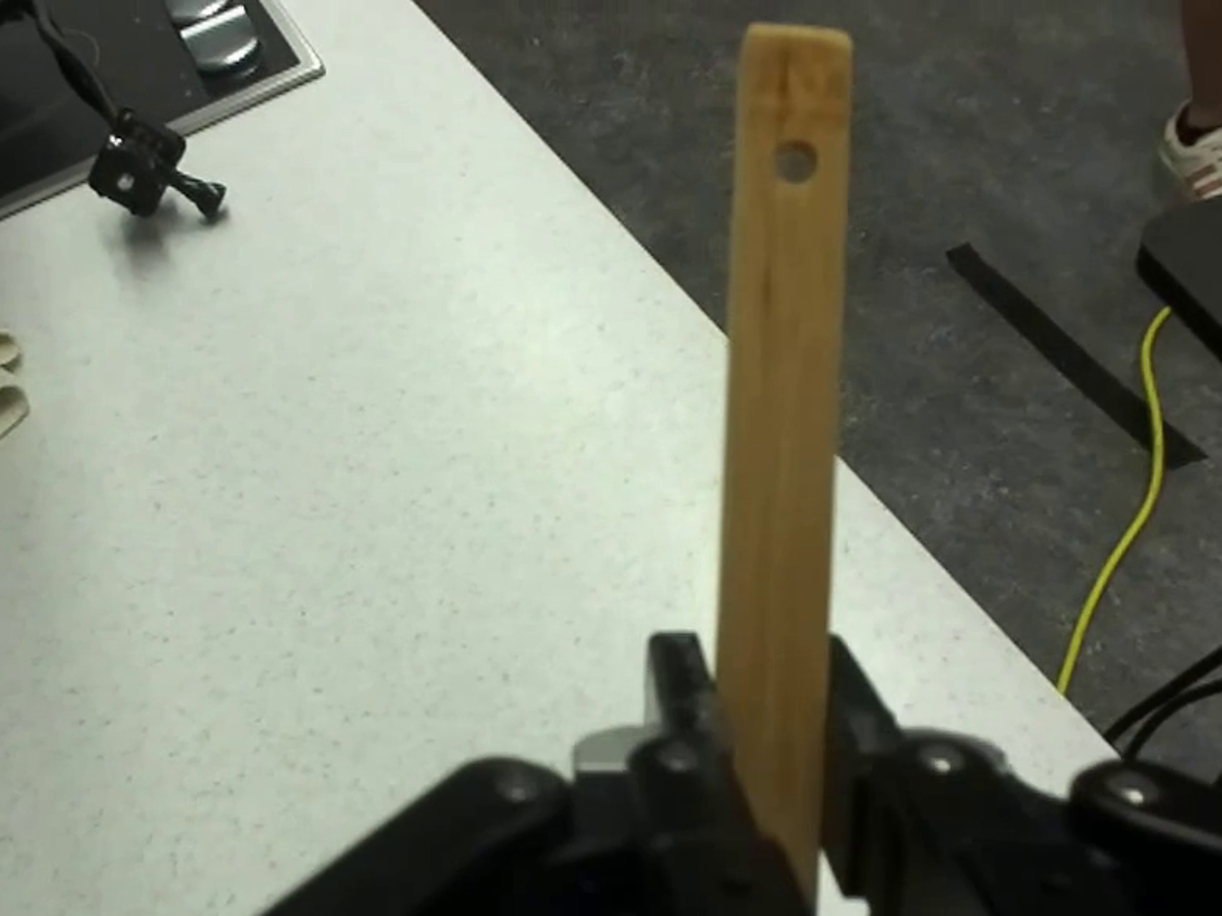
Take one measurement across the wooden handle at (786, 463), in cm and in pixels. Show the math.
Physical span ~ 1.3 cm
Opposite edges: (725, 461), (834, 465)
Span in pixels = sqrt((834 - 725)**2 + (465 - 461)**2) = 109 px
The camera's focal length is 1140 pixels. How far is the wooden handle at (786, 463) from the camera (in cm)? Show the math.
Depth = focal length * physical span / span in pixels = 1140 * 1.3 / 109 = 13.6 cm
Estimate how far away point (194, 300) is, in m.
0.534
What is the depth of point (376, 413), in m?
0.457
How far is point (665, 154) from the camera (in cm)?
201.1
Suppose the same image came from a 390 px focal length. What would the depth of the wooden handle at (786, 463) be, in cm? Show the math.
Depth = focal length * physical span / span in pixels = 390 * 1.3 / 109 = 4.7 cm
